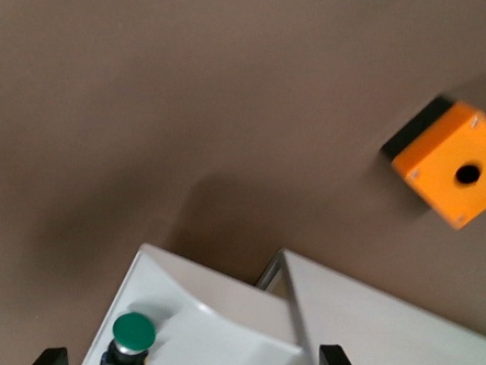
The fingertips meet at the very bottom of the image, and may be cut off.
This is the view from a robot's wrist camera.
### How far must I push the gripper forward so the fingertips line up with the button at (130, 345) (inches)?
7.3 inches

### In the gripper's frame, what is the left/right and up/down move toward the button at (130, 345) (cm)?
left: 6.5 centimetres and down: 8.7 centimetres

